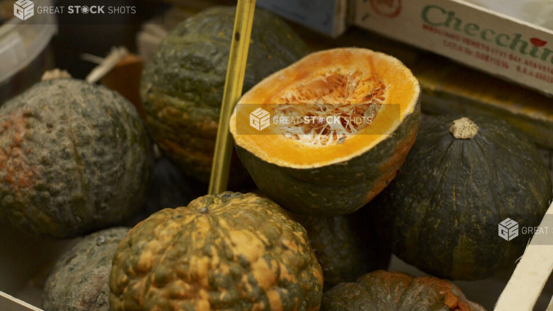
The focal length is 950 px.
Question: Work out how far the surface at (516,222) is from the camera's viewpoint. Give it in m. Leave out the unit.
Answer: 0.958

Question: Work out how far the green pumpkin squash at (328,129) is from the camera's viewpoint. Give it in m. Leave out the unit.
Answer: 0.927

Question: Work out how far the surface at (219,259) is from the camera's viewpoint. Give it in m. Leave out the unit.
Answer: 0.830

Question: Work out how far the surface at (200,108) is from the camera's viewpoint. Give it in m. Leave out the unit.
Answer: 1.004

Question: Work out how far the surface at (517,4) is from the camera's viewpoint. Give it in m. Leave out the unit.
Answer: 1.052

